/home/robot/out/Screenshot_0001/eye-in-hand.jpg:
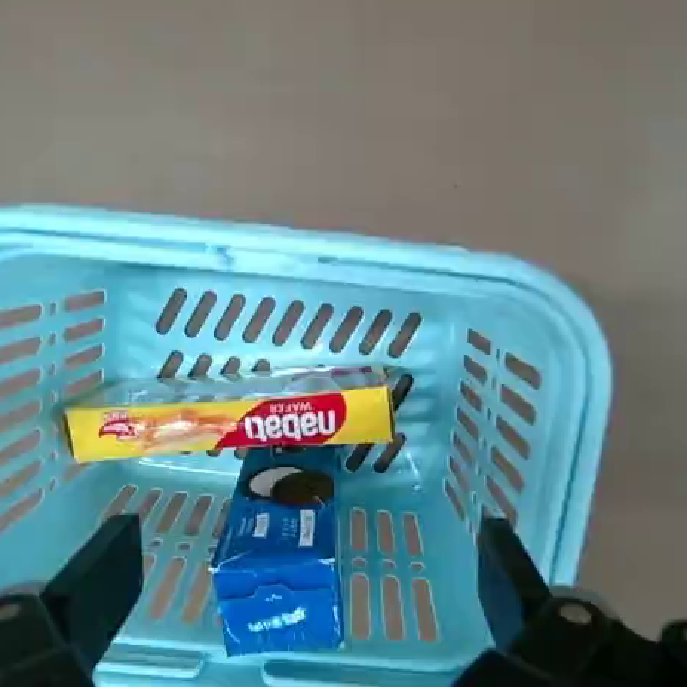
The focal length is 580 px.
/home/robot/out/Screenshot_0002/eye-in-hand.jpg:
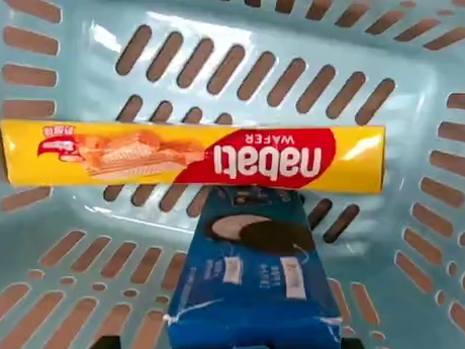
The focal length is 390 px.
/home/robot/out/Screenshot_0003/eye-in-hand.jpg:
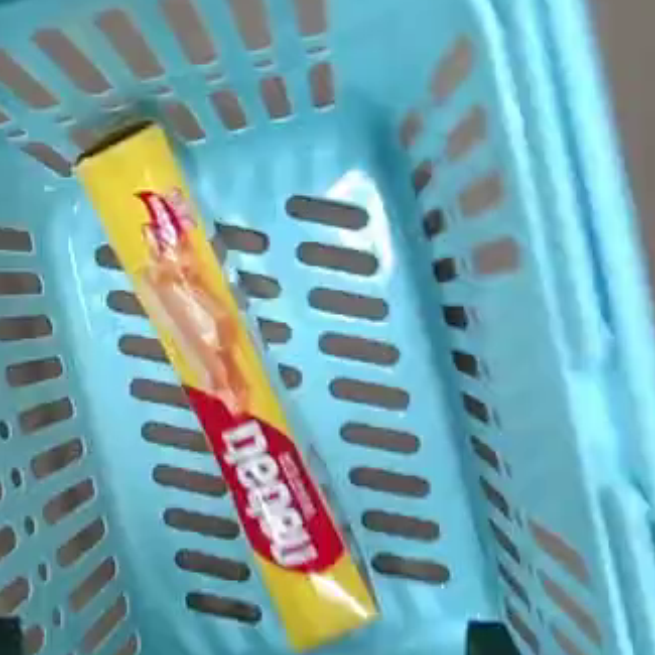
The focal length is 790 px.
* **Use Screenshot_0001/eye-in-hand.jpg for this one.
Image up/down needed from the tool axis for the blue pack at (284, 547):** Down
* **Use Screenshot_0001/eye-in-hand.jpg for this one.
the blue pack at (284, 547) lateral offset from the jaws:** Left 0.024 metres
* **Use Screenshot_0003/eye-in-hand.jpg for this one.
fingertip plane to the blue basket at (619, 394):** 0.048 metres
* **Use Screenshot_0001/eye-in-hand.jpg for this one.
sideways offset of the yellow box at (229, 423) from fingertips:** Left 0.064 metres
